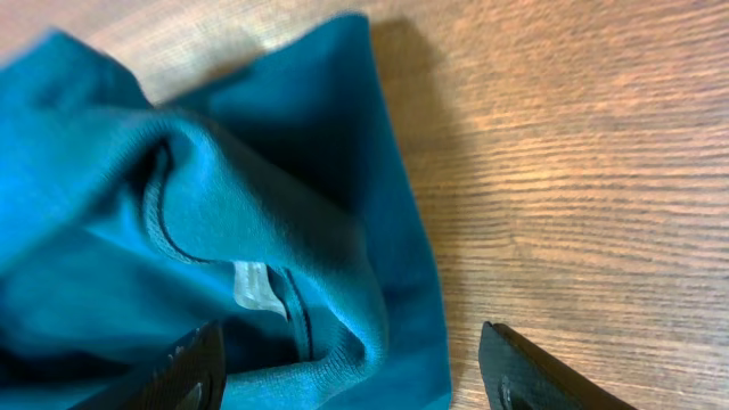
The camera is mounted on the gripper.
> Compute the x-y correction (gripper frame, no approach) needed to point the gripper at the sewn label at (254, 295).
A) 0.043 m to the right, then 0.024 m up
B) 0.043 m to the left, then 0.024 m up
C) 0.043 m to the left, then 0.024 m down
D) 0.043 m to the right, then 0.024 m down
C
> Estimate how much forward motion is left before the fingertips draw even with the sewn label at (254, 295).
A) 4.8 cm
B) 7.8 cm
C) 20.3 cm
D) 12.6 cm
A
